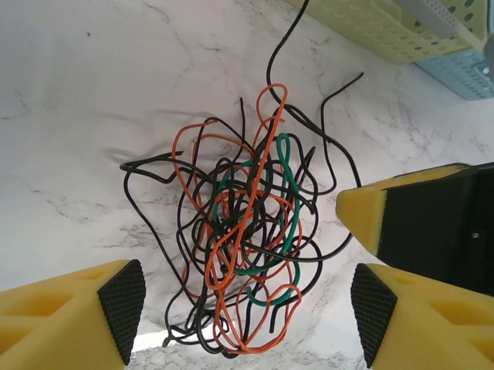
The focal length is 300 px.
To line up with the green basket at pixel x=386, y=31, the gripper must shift right.
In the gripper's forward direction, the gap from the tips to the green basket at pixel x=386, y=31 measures 235 mm.
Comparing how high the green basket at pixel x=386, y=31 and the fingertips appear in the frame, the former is higher.
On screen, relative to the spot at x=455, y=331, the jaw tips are higher.
